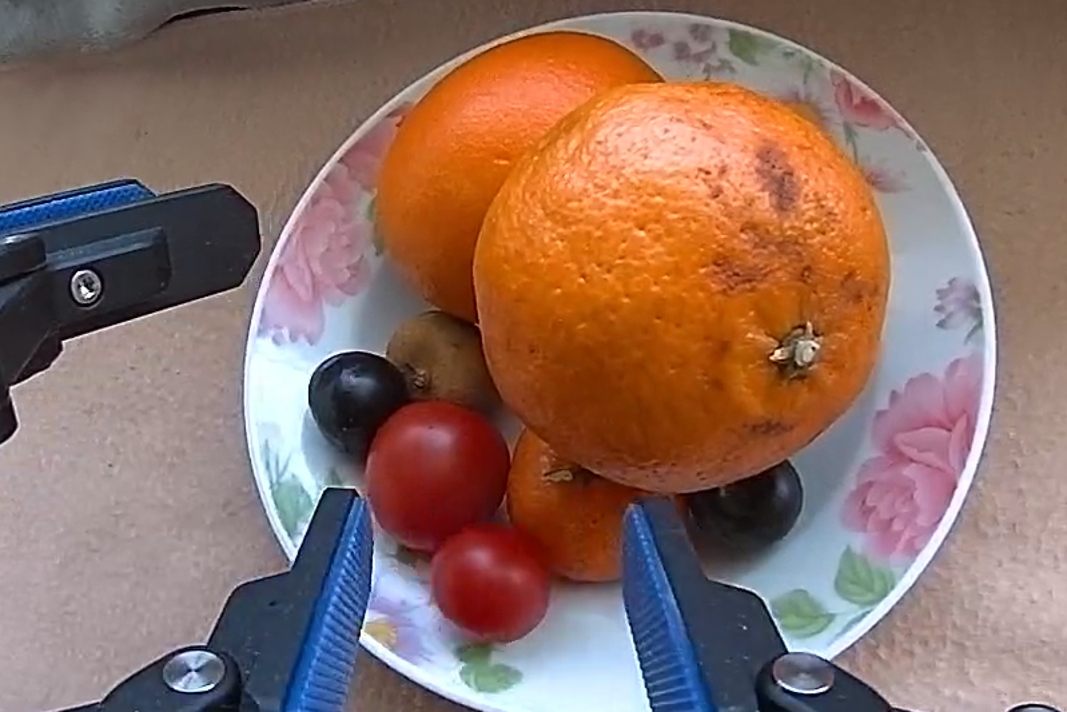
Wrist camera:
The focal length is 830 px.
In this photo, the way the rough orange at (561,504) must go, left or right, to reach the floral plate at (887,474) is right.
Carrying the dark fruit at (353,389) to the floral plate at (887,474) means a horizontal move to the right in the frame.
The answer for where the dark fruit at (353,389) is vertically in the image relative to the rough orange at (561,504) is up.
